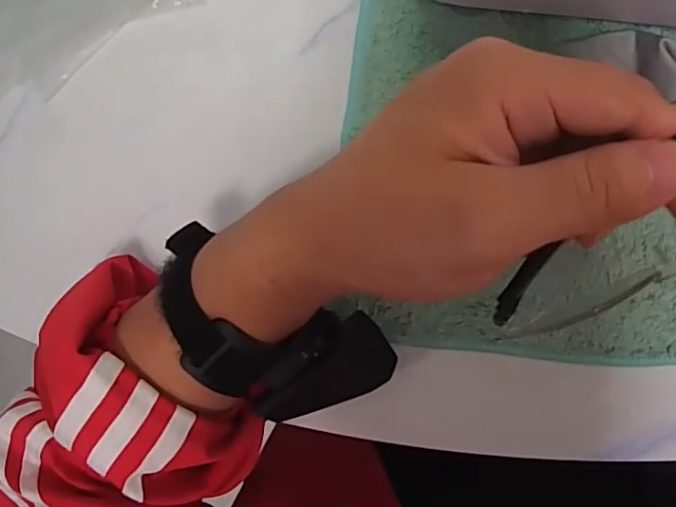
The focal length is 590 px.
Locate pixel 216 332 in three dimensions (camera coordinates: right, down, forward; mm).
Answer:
(-47, 31, 220)

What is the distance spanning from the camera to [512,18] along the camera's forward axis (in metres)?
0.24

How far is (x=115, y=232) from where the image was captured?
12.81 inches

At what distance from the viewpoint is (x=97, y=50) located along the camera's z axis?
0.31 metres

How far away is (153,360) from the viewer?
0.23 m

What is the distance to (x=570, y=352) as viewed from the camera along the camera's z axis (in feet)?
0.85

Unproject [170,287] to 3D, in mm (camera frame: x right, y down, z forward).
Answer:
(-67, 15, 225)

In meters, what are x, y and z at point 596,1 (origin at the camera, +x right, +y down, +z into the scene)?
(0.112, -0.111, 0.222)

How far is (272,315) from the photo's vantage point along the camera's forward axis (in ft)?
0.67

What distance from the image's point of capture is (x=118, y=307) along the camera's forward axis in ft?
0.87

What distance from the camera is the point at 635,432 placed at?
0.26m

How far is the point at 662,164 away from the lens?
142 mm
